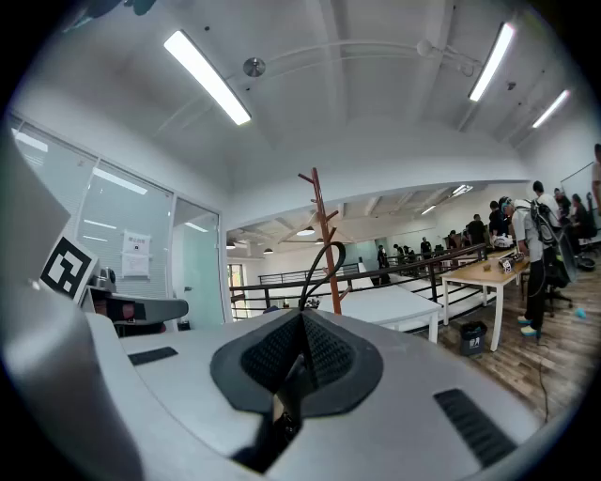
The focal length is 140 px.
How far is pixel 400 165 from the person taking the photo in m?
2.01

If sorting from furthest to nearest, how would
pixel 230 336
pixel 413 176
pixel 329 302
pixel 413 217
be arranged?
pixel 413 217 > pixel 413 176 > pixel 329 302 > pixel 230 336

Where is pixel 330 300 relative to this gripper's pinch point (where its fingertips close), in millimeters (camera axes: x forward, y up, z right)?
(1555, -706, 347)

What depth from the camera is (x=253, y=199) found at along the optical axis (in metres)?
2.58

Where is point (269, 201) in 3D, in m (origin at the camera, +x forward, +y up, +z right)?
(2.474, 0.674, -0.587)

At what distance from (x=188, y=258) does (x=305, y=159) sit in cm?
274.1

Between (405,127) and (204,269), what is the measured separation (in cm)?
470.2

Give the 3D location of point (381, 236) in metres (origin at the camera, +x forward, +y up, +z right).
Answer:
(6.099, 0.124, 3.675)

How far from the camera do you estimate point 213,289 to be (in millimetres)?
2150

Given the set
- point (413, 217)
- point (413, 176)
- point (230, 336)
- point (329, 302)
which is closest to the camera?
point (230, 336)

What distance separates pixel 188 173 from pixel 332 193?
2451 mm

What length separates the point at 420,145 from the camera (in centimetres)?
195.2

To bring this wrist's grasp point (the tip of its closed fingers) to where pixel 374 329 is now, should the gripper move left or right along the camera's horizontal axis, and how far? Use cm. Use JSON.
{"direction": "right", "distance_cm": 5.1}

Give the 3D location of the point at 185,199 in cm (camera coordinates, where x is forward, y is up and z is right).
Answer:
(178.4, 60.7, -180.5)

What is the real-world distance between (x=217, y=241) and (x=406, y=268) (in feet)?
10.36

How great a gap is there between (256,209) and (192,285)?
174.7 centimetres

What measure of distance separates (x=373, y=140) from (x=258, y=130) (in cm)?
214.9

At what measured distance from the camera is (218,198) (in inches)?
96.25

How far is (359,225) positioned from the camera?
646.7 cm

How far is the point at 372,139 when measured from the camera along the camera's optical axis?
2.21m

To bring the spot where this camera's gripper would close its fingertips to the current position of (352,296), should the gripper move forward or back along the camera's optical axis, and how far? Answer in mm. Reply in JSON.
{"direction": "forward", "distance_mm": 1584}

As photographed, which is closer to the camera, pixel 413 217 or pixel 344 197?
pixel 344 197

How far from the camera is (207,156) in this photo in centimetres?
224.5

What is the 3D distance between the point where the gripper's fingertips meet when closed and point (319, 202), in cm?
65.8

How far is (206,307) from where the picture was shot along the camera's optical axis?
2042 mm

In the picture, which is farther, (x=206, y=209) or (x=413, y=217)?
(x=413, y=217)

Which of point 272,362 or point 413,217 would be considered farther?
point 413,217
